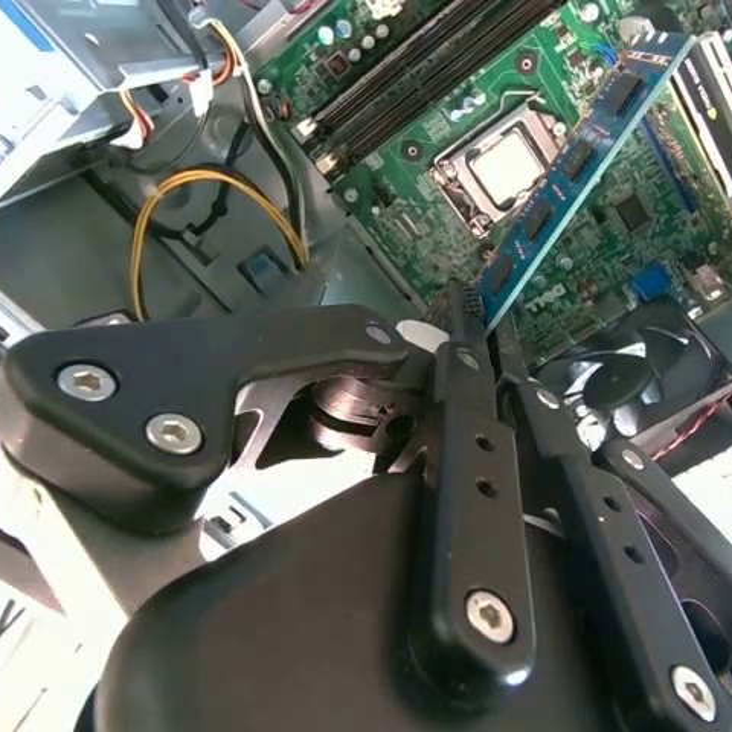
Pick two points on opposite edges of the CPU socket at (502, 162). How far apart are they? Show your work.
Real size ≈ 7.2 cm
Endpoints: (451, 203), (556, 120)
Size in pixels = √((556 - 451)² + (203 - 120)²) = 134 px
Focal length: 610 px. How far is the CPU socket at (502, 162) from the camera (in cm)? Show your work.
Depth = focal length · real size / size in pixels = 610 · 7.2 / 134 = 32.8 cm
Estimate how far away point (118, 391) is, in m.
0.08
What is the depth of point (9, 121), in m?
0.19
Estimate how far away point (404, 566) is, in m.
0.08
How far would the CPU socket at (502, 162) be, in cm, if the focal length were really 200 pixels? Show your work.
Depth = focal length · real size / size in pixels = 200 · 7.2 / 134 = 10.7 cm
